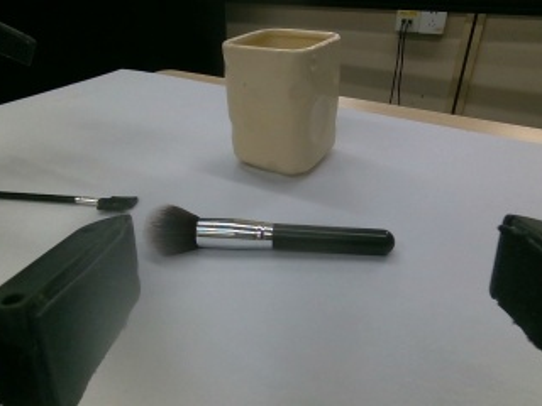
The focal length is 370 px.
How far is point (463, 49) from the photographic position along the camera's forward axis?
1.29 metres

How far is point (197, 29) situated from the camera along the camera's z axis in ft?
4.17

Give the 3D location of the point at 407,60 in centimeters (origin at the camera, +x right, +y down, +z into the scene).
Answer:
(52.5, -55.1, 139.6)

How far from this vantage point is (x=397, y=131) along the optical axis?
402mm

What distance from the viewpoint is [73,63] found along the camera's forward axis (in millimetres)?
954

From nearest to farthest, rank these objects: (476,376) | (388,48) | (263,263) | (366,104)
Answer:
(476,376) → (263,263) → (366,104) → (388,48)

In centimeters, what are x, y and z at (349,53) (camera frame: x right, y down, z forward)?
(32.3, -61.4, 149.4)

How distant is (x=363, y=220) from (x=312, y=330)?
104mm

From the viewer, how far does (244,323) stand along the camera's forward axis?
7.85 inches

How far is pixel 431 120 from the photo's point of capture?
473 millimetres

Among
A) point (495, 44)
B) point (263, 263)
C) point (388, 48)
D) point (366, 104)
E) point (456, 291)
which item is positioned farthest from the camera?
point (388, 48)

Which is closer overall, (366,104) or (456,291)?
(456,291)

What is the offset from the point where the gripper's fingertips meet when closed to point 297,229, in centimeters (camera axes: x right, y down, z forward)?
(0.5, 1.1, 12.8)

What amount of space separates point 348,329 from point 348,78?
59.31 inches

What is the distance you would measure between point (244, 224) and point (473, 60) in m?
1.39

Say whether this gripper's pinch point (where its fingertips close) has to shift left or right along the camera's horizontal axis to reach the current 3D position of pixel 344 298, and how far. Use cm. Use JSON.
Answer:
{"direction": "right", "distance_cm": 3.0}

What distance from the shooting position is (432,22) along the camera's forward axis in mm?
1285

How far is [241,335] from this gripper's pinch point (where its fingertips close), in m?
0.11

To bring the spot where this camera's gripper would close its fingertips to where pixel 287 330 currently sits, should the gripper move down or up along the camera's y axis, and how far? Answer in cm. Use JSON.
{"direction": "down", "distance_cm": 6.1}

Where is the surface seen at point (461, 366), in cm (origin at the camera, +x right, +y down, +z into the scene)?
(9.0, 7.8, 17.1)

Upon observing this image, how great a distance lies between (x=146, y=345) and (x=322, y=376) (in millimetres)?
91

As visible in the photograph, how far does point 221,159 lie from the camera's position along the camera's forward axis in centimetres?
36.0

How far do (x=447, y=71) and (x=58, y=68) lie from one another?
1278mm

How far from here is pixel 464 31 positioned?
4.146 ft

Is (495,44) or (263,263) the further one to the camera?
(495,44)

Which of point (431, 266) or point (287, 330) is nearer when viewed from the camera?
point (287, 330)

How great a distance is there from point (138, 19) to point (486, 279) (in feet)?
3.80
